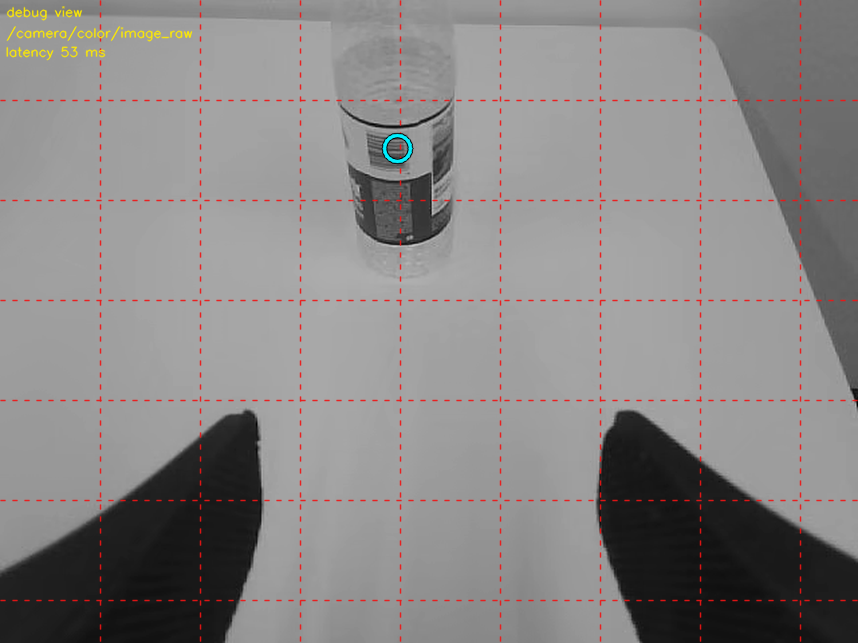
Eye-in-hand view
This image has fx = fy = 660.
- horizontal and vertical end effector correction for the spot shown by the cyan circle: left 1.0 cm and up 0.2 cm
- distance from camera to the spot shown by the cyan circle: 34.4 cm
